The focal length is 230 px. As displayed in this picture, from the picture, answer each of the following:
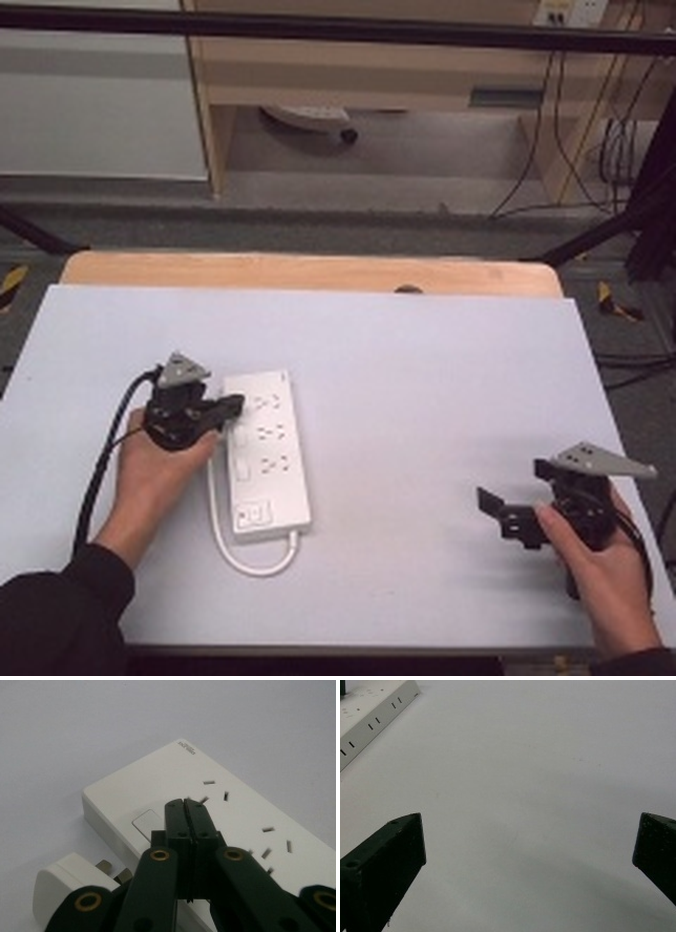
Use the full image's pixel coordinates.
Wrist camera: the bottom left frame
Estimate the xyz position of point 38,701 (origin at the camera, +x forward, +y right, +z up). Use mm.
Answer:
(203, -119, 96)

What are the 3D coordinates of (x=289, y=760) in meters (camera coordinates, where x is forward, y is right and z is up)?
(0.216, 0.113, 0.043)

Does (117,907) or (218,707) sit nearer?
(117,907)

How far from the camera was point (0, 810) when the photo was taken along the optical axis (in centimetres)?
13.3

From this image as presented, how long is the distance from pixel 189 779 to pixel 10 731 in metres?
0.148

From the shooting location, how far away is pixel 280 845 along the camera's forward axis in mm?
125

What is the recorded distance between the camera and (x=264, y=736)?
0.234 m

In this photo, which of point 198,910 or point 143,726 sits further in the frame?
point 143,726

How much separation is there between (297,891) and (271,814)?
0.046 meters

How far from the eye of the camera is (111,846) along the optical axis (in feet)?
0.419

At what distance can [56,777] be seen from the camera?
0.155 m

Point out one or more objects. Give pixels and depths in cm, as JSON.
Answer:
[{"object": "plug", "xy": [67, 881], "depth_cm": 8.2}]

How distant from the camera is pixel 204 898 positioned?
0.082 metres

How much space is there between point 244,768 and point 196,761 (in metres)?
0.063

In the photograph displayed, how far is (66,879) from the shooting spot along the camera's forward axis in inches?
3.26

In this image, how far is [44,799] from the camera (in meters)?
0.143

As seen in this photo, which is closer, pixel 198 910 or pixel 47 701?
pixel 198 910

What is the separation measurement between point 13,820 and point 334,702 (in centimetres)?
39.4
